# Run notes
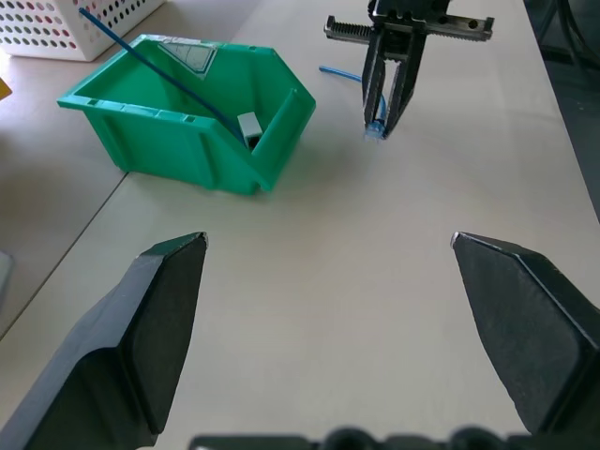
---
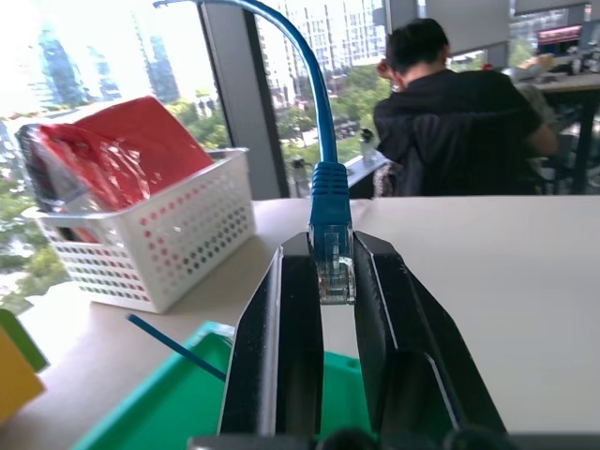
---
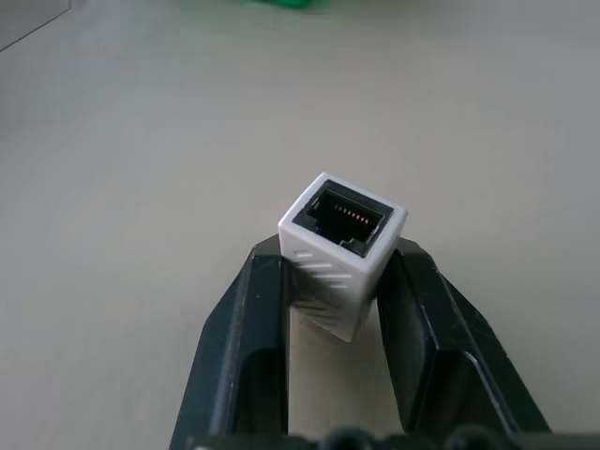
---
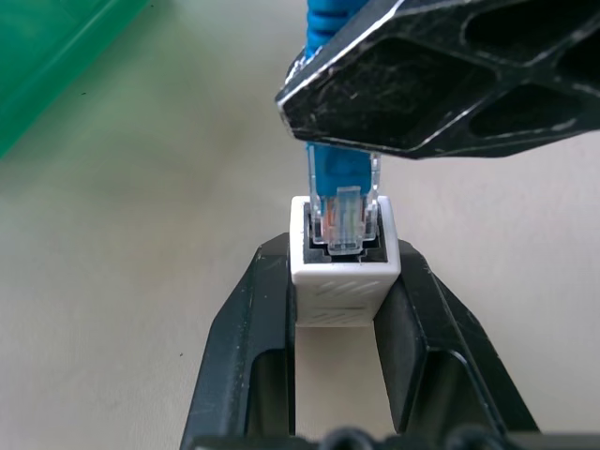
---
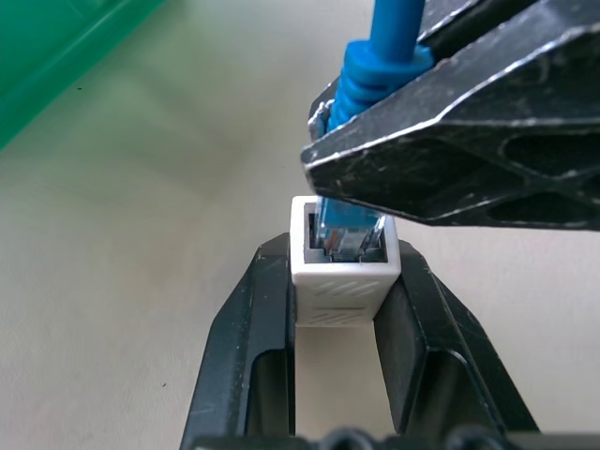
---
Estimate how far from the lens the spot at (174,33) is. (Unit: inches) 4.9 in
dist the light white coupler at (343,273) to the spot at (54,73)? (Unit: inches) 3.5 in
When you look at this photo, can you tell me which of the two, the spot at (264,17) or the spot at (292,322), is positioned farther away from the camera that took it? the spot at (264,17)
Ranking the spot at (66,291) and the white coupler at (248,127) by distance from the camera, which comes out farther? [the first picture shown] the white coupler at (248,127)
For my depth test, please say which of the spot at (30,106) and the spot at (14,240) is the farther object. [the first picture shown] the spot at (30,106)
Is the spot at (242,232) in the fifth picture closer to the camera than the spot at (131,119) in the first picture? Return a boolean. true
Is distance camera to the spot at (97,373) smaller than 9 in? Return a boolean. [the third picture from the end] true
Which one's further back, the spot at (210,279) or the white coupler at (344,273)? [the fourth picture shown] the spot at (210,279)
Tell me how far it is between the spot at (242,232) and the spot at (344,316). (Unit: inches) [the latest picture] 1.5 in
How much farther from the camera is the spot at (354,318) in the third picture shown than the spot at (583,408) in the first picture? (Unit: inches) 1.0 in
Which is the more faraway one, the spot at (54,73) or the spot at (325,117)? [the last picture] the spot at (54,73)
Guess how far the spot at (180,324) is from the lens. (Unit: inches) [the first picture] 3.2 in
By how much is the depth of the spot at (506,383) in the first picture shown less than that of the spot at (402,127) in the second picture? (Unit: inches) 41.0 in
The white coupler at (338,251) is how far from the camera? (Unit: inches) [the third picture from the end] 2.9 in
